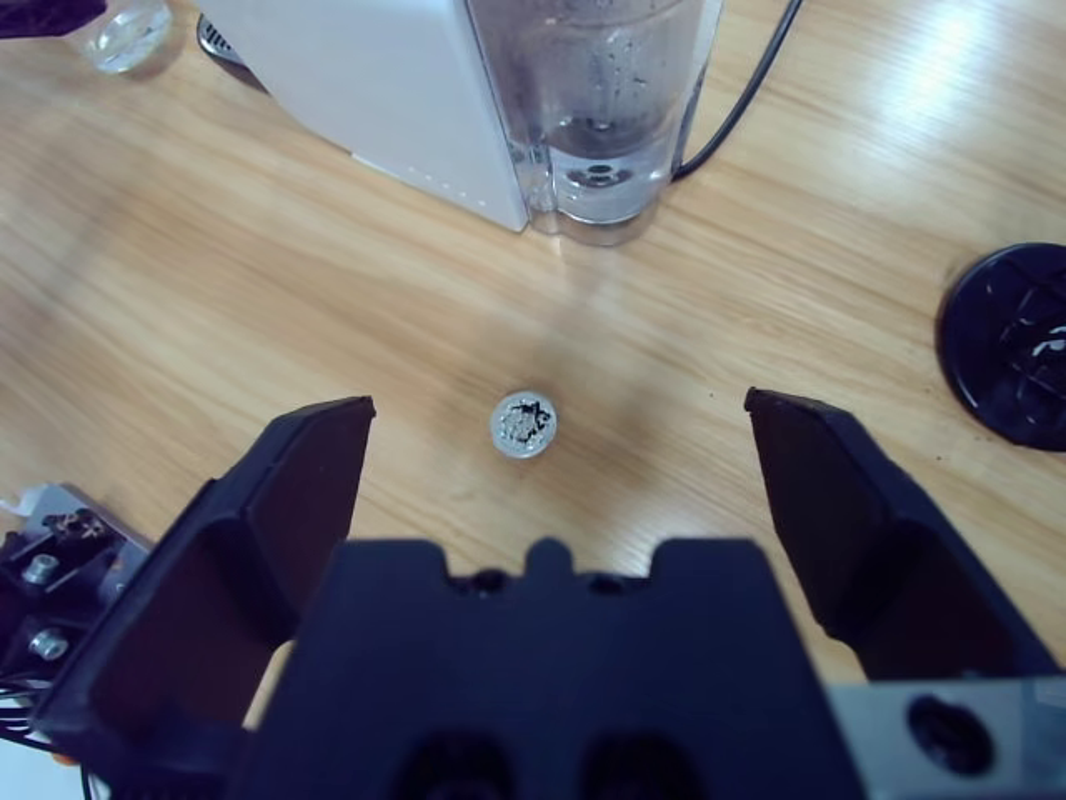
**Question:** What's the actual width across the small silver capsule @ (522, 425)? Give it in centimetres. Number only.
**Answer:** 3.5

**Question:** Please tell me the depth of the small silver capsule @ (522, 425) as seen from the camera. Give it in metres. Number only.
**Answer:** 0.256

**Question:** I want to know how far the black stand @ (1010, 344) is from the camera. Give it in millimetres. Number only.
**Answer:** 247

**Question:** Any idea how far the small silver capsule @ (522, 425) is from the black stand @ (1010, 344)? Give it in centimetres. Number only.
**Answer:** 25.2

